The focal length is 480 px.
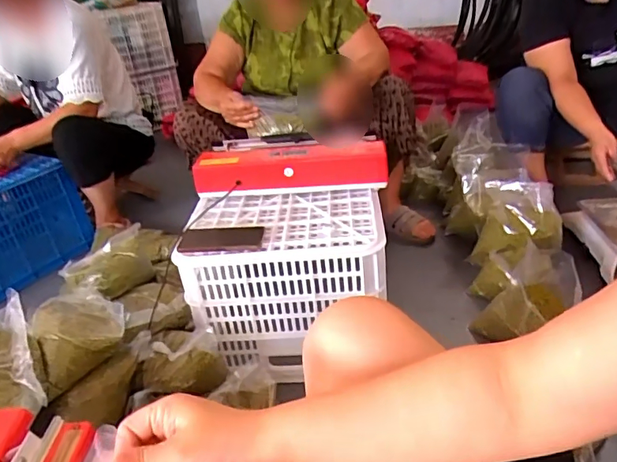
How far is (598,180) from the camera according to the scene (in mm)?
1583

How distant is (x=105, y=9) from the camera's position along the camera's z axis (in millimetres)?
2407

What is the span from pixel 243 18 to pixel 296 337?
102.1cm

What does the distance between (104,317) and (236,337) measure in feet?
0.86

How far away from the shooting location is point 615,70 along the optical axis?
4.557 feet

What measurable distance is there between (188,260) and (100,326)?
7.45 inches

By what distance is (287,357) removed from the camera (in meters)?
1.03

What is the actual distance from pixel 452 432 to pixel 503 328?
0.77 metres

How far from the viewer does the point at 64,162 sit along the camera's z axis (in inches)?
58.90

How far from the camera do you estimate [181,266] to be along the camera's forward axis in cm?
93.0

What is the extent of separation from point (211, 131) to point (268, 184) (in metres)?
0.45

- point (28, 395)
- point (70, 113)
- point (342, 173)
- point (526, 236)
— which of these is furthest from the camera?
point (70, 113)

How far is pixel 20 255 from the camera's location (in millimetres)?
1500

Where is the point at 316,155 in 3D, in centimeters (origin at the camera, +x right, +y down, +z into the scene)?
(1.9, -16.9, 108.3)

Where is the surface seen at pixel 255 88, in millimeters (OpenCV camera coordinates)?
(-178, -476, 1614)

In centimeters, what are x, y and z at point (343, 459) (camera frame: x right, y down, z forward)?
(2.8, 18.1, 38.2)

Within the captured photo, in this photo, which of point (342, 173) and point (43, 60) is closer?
point (342, 173)

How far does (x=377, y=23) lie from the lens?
2.62 m

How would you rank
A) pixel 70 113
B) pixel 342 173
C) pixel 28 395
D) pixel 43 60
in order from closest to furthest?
pixel 28 395
pixel 342 173
pixel 70 113
pixel 43 60

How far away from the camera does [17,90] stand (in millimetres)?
1691

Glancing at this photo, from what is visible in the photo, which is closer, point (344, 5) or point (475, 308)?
point (475, 308)

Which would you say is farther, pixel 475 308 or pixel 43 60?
pixel 43 60

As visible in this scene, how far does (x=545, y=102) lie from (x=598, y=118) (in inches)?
8.59
